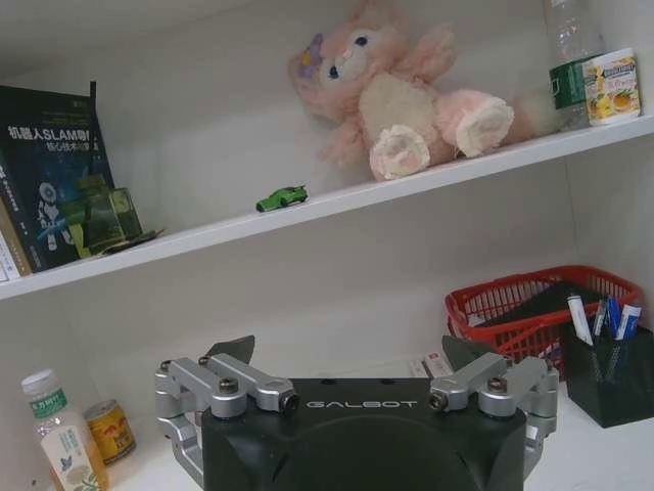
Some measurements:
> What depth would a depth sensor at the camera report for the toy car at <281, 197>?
525 mm
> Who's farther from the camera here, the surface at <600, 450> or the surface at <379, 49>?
the surface at <379, 49>
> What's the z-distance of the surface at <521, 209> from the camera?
690 mm
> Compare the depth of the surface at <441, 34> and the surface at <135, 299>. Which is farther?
the surface at <135, 299>
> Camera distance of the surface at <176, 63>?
665 mm
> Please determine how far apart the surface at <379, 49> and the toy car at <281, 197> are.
252 mm
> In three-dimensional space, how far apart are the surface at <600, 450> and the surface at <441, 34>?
541 mm
